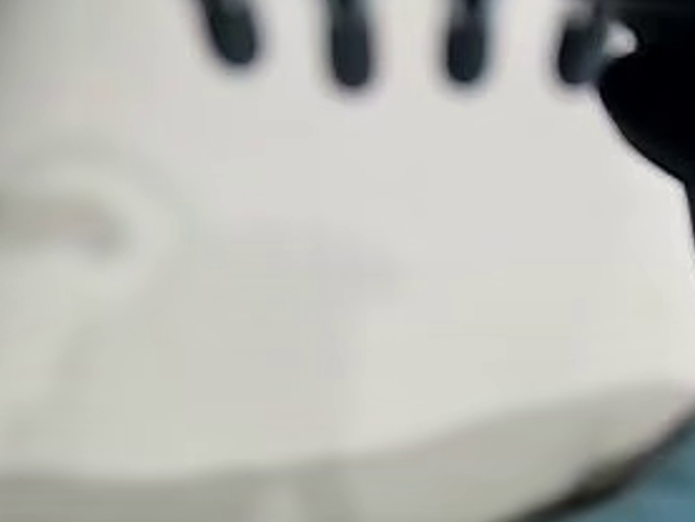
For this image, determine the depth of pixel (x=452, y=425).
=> 35.8 cm.
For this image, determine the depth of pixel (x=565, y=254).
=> 39.4 cm.
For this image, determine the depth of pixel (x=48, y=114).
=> 31.1 cm.
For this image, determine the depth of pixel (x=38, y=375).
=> 30.1 cm.
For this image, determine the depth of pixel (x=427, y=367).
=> 35.6 cm.
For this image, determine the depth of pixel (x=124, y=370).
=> 30.7 cm.
